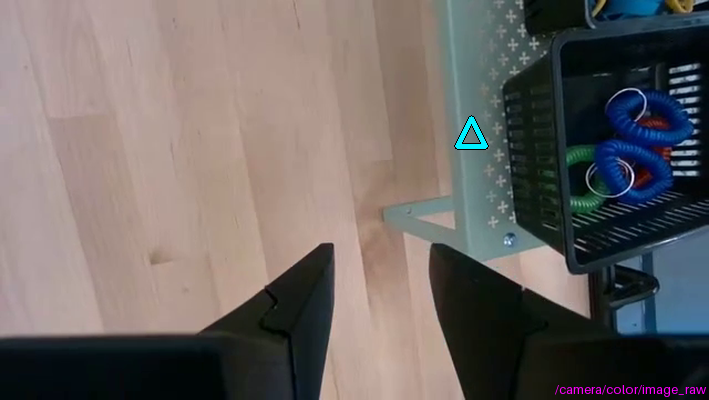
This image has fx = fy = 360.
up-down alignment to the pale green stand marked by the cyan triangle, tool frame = up by 1.8 cm
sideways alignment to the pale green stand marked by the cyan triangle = right by 5.8 cm
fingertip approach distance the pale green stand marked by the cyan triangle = 11.4 cm
